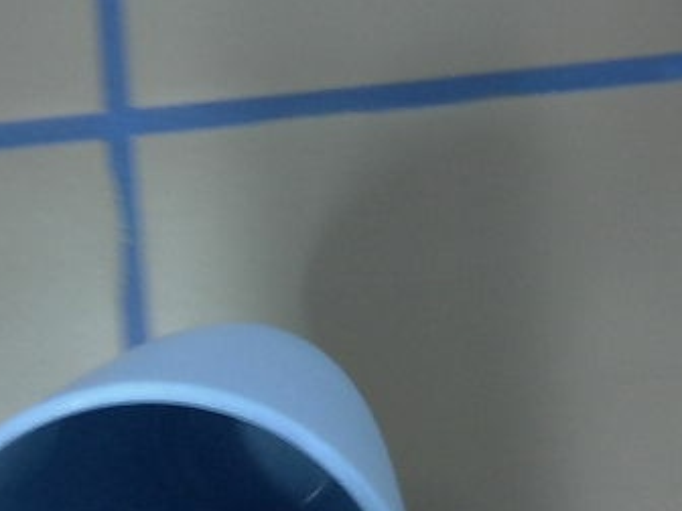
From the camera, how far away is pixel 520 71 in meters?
0.327

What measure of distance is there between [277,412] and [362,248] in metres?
0.193

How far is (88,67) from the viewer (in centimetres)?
33.2

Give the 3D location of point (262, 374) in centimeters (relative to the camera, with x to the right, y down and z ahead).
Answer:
(-1.5, 2.3, 18.0)

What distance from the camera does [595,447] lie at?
1.095 feet

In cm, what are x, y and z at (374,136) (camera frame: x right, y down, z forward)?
(1.2, -4.2, 33.0)

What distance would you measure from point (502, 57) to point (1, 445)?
238 mm

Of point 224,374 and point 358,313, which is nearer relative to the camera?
point 224,374

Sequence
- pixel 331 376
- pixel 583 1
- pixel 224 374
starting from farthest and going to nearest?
pixel 583 1 → pixel 331 376 → pixel 224 374

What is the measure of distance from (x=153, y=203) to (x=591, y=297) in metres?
0.158

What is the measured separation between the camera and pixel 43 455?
0.184m

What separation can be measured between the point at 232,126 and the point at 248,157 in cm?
1.2

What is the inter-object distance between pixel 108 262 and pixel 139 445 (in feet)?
0.346

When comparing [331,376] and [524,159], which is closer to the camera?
[331,376]

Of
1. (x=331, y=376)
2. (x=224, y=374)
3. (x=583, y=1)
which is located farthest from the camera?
(x=583, y=1)

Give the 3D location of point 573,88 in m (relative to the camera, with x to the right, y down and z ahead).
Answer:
(0.081, -0.058, 0.327)

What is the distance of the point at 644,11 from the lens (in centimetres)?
32.5

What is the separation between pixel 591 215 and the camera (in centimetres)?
33.0

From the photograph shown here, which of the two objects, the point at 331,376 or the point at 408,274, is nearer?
the point at 331,376

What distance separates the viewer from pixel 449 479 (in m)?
0.336

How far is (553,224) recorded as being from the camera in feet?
1.083

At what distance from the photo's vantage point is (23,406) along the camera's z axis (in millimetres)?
339

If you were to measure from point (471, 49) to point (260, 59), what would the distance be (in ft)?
0.242
